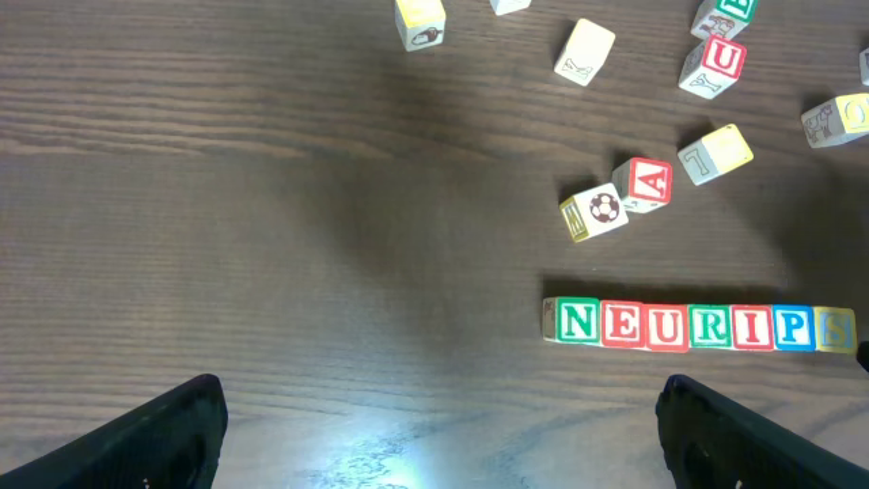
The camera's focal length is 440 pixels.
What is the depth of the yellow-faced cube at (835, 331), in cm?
29.7
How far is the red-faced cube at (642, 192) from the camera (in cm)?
31.8
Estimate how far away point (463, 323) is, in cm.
31.0
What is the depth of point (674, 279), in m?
0.33
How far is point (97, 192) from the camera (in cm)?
30.7
